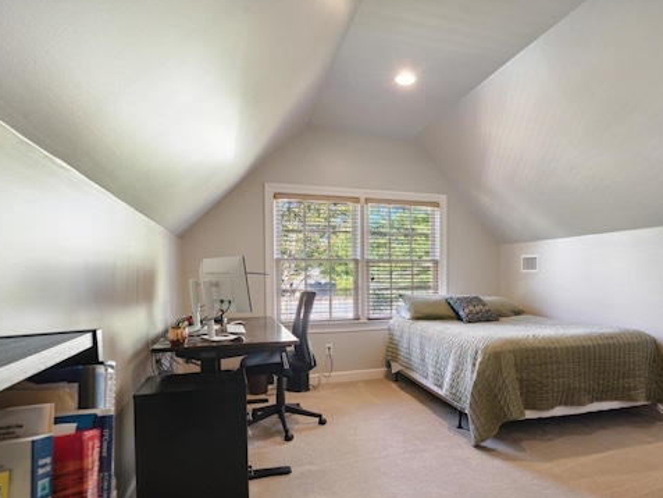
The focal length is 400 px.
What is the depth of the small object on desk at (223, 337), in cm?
235.9
